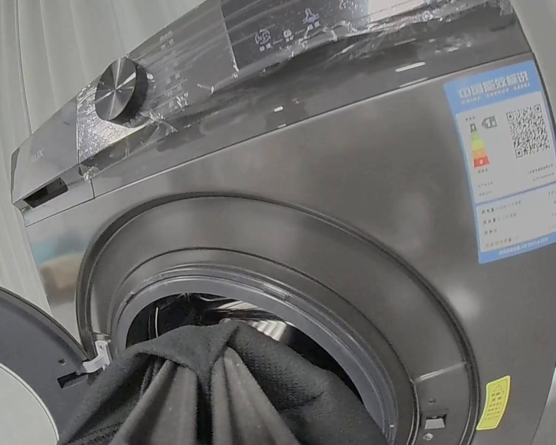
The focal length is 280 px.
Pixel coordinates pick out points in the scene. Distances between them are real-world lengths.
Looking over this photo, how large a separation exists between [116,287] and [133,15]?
794 mm

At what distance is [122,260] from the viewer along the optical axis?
268 millimetres

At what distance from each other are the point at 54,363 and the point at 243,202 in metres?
0.315

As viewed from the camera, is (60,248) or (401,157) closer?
(401,157)

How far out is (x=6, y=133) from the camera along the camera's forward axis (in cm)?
88.4

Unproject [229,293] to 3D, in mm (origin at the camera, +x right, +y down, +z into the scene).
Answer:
(-38, 58, 228)

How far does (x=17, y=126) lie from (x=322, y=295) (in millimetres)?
1386

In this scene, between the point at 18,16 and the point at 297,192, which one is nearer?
the point at 297,192

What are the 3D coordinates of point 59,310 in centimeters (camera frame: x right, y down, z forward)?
(-31.0, 14.0, 32.7)

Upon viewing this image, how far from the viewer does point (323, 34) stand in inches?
6.03

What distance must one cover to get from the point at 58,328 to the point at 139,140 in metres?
0.278

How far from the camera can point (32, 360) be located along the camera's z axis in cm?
24.3

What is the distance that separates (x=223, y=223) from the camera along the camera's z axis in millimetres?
220

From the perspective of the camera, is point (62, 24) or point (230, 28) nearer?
point (230, 28)

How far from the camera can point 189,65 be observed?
0.607 feet

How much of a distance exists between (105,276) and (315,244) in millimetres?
239

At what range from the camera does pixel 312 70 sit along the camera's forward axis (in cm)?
16.6

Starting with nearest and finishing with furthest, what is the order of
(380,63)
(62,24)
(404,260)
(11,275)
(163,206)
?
1. (380,63)
2. (404,260)
3. (163,206)
4. (62,24)
5. (11,275)

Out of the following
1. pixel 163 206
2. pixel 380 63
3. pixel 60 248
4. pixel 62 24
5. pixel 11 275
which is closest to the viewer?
pixel 380 63

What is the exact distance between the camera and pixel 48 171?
0.834ft

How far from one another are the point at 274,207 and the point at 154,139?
112 millimetres

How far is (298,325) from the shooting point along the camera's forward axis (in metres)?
0.217

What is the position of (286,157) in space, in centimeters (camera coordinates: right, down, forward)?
(0.6, -4.2, 18.6)
